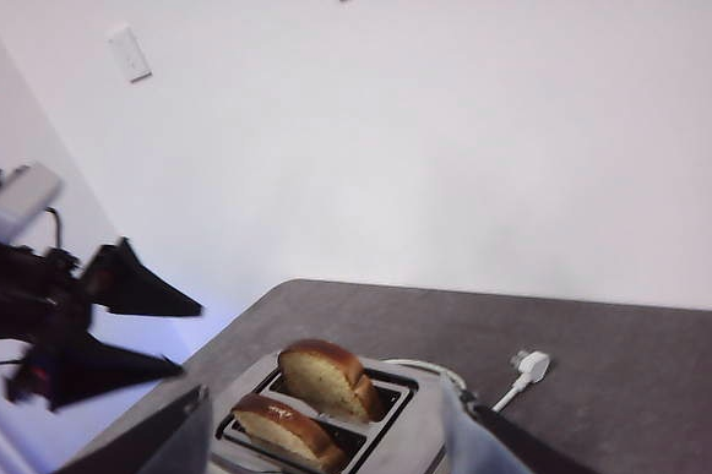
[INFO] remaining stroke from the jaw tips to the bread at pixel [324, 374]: 32.7 cm
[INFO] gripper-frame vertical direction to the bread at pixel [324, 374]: down
